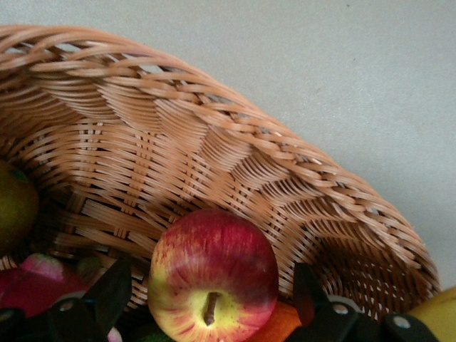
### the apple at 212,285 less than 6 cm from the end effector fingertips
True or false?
True.

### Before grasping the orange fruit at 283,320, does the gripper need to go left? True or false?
False.

